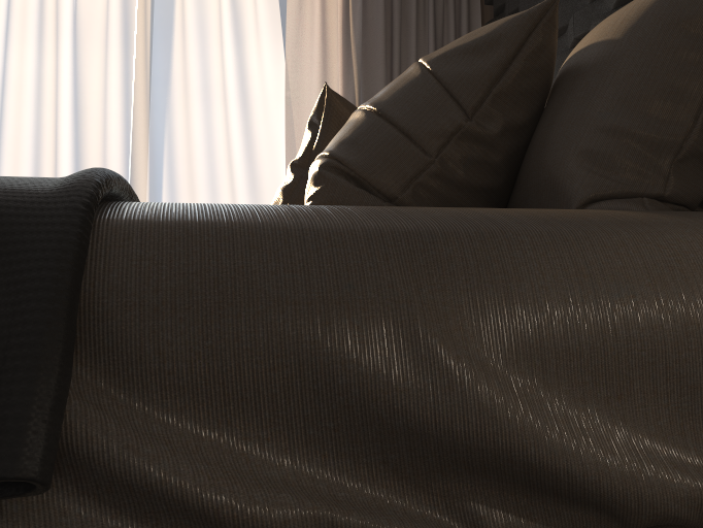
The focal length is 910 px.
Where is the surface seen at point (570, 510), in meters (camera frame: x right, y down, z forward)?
(0.19, 0.21, 0.76)

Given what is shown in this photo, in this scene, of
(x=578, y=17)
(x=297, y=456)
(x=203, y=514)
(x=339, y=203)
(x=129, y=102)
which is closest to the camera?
(x=203, y=514)

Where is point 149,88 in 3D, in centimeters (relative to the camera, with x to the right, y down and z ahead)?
(-86, -77, 413)

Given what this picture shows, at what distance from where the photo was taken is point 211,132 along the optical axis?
4.15m

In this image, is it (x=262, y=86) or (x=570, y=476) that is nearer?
(x=570, y=476)

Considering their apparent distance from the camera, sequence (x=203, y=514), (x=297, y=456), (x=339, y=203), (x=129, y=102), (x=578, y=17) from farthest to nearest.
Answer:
(x=129, y=102)
(x=578, y=17)
(x=339, y=203)
(x=297, y=456)
(x=203, y=514)

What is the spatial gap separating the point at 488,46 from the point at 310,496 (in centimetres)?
93

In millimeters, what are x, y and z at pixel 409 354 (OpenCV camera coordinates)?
(48, 74, 749)

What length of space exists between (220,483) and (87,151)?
11.3 feet

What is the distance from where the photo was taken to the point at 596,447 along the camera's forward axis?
749 millimetres

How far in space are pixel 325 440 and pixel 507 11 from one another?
3.62 m

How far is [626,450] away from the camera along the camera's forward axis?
0.76 meters

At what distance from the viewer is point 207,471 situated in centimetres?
71

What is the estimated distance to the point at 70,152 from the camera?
4.04 m

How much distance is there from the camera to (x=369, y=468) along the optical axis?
29.9 inches

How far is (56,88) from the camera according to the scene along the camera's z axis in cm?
398

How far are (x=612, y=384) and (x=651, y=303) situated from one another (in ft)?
0.27

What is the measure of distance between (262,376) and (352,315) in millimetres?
85

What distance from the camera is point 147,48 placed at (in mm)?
4141

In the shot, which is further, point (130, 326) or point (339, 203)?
point (339, 203)

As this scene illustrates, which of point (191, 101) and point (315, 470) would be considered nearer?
point (315, 470)

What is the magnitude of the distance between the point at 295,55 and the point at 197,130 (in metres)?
0.57

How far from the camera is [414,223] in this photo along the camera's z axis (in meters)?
0.85
